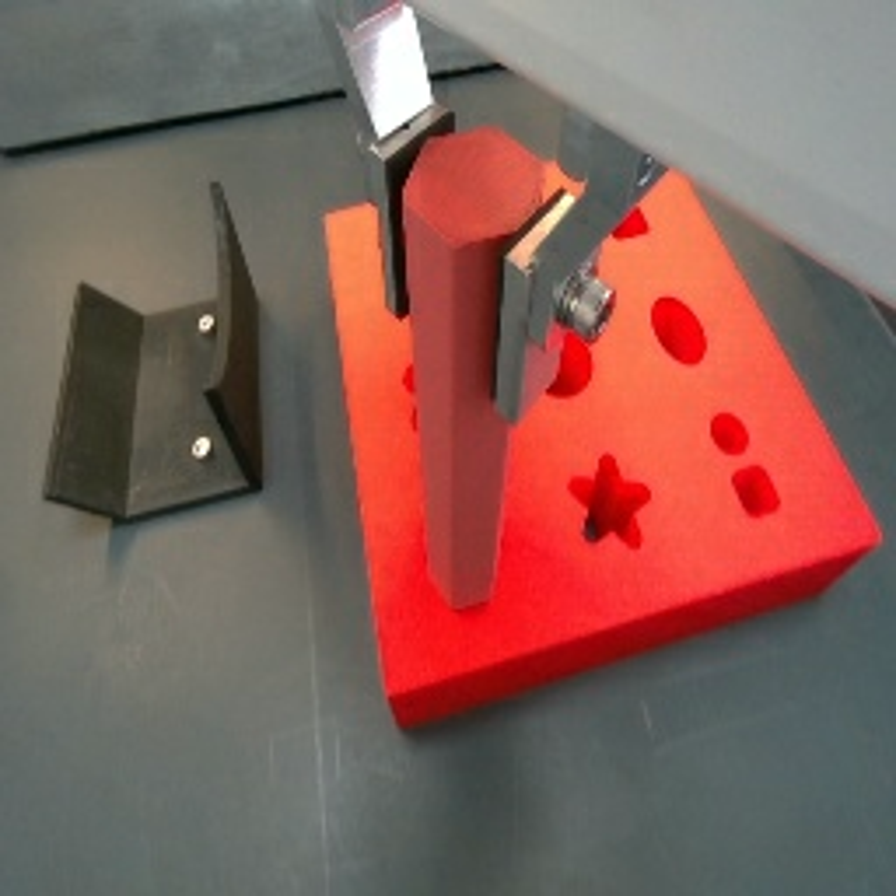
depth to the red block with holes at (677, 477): 26 cm
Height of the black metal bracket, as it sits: 7 cm
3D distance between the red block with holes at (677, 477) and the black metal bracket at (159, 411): 30 cm
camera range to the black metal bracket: 33 cm
